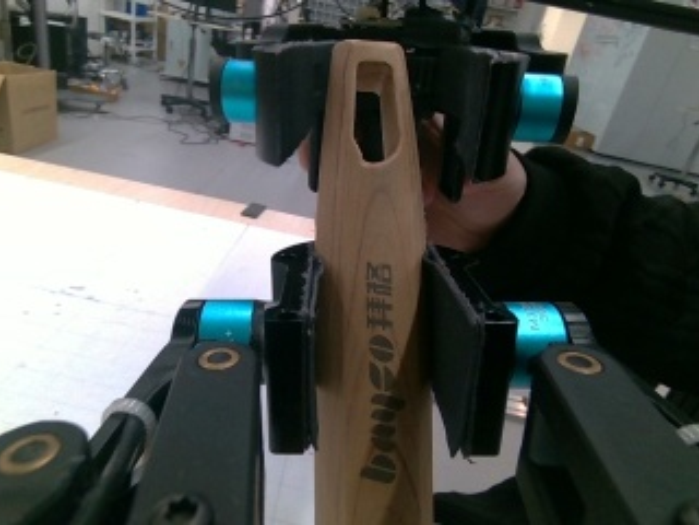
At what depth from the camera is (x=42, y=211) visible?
0.449m

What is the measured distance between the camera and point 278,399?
7.5cm

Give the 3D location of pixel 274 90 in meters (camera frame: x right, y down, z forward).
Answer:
(-0.019, -0.044, 0.121)

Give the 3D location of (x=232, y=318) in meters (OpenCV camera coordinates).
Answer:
(-0.020, 0.010, 0.080)

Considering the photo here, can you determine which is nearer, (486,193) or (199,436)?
(199,436)

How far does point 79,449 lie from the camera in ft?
0.175

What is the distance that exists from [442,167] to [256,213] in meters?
0.428

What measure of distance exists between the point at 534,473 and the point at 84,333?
1.030ft

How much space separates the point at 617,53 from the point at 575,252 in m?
4.278

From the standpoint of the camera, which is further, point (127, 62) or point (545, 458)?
point (127, 62)

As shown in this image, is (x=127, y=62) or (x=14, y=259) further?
(x=127, y=62)

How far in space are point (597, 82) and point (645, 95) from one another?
354 millimetres

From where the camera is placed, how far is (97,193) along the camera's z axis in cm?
51.1

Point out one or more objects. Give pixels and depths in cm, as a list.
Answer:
- wooden utensil handle (372, 362): 8.4 cm

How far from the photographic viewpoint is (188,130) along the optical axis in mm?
3165

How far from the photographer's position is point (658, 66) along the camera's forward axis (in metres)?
3.638

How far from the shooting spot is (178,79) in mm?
3832

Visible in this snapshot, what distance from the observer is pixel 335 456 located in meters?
0.083
